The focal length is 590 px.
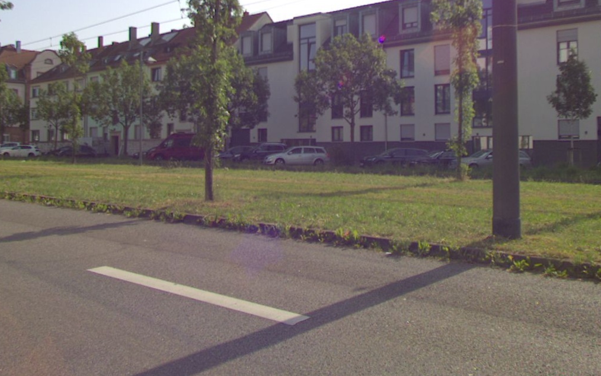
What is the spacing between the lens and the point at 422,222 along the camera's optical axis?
9440 mm

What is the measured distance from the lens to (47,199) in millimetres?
14062

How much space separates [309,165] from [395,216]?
2924 centimetres

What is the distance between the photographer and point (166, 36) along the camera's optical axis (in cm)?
7210

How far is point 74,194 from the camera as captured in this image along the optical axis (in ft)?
47.4

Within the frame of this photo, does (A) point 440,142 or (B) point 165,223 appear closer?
(B) point 165,223

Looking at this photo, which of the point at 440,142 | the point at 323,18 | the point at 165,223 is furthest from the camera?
the point at 323,18

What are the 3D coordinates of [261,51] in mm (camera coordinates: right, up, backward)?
(-3708, 12551, -55198)

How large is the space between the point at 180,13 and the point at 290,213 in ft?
64.6

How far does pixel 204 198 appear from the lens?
13477mm

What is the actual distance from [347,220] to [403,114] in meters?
37.4

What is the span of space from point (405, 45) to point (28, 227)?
124ft

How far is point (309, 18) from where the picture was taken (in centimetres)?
5052

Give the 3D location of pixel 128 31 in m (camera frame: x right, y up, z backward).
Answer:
(-22.09, 19.51, -74.11)

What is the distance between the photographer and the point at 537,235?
818 centimetres

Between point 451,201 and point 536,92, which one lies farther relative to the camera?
point 536,92

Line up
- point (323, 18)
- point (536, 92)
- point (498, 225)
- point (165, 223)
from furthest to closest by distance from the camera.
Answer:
1. point (323, 18)
2. point (536, 92)
3. point (165, 223)
4. point (498, 225)

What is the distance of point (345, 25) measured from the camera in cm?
4906

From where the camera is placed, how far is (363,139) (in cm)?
4810

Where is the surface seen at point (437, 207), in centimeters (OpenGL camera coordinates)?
(274, -37, -1201)

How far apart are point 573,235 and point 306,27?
4522 centimetres

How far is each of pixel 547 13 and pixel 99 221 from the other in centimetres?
3590

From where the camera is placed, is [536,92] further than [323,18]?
No
